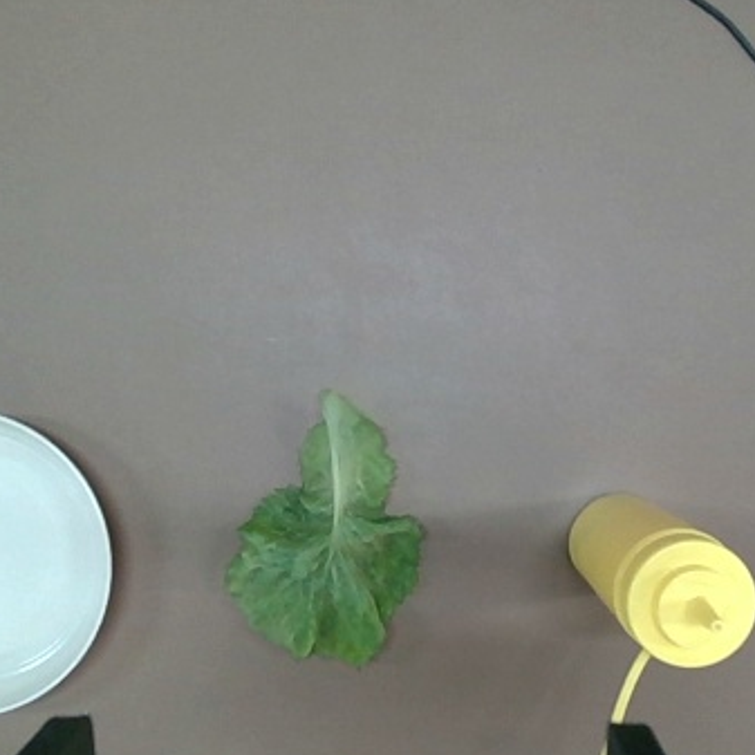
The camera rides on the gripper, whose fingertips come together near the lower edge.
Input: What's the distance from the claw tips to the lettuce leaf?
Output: Something like 15.5 in.
